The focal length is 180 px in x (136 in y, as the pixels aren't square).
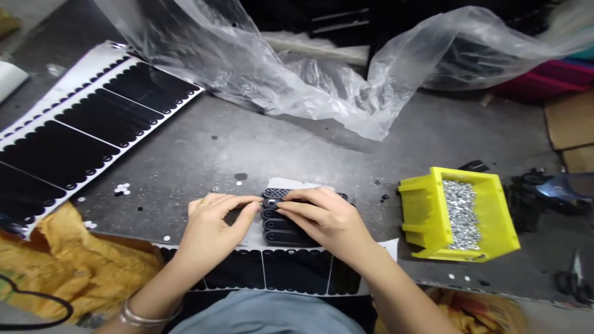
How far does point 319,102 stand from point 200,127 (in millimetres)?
220

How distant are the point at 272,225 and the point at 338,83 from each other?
0.360 m

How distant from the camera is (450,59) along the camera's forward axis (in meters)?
0.433

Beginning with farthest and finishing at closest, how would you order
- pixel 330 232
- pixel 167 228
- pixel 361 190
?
pixel 361 190 → pixel 167 228 → pixel 330 232

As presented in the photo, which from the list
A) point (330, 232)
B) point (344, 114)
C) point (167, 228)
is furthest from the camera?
point (344, 114)

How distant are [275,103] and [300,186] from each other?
21.2cm

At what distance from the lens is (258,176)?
0.982 feet

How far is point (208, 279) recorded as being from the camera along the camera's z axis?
27.5cm

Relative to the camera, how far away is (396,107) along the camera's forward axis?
0.425m

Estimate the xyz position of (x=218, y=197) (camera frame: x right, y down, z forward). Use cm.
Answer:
(-11.2, 5.7, 23.2)

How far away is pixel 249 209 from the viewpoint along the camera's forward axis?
0.224 metres

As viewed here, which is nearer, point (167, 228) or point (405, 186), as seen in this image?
point (167, 228)

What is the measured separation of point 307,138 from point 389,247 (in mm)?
274

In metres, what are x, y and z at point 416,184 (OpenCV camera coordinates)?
(0.199, 0.042, 0.328)

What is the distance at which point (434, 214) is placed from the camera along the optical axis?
0.287m

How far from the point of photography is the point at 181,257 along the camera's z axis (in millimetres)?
163

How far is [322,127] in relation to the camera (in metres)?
0.377

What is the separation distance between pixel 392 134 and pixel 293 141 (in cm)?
22.8

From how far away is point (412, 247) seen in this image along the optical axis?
1.064 ft

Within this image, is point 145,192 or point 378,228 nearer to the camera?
point 145,192

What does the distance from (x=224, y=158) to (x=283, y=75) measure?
0.742 ft

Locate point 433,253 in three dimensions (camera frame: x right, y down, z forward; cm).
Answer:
(19.8, 17.0, 27.7)
